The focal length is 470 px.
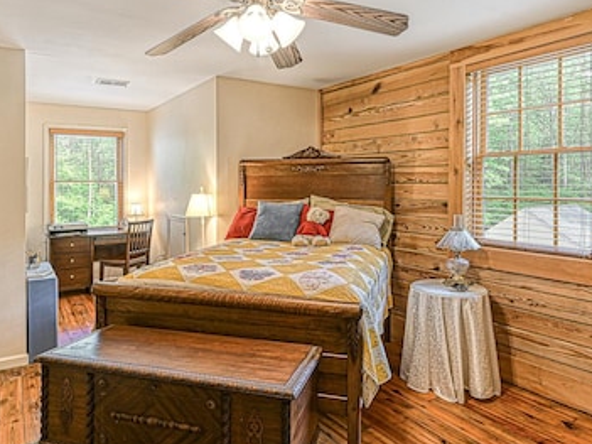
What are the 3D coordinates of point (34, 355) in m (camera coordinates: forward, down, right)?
(3.55, 1.02, -2.02)

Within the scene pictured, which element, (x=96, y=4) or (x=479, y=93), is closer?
(x=96, y=4)

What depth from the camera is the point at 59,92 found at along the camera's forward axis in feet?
16.8

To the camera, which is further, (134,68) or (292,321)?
(134,68)

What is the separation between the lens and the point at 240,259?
293cm

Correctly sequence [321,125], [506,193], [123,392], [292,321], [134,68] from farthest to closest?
[321,125], [134,68], [506,193], [292,321], [123,392]

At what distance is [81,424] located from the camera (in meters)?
1.82

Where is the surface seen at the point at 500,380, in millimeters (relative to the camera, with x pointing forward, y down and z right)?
(3130, 1030, 1327)

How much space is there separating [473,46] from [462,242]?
1.43m

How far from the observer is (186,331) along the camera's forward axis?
2.25 metres

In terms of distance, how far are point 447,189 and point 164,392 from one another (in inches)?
104

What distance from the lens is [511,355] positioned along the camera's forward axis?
3.25m

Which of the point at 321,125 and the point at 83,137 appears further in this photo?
the point at 83,137

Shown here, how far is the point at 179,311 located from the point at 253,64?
2.45 meters

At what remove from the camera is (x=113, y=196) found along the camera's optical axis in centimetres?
644

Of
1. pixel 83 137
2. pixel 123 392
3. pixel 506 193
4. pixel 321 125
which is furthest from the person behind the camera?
pixel 83 137

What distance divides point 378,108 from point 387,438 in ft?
8.98

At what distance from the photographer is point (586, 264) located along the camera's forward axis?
9.25 ft

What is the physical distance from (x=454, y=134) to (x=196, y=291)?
230cm

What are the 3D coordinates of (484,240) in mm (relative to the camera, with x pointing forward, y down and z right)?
(3400, 127, 1350)

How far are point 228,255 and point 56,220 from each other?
4.03m

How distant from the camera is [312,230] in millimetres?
3781

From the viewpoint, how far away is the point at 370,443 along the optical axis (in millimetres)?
2546
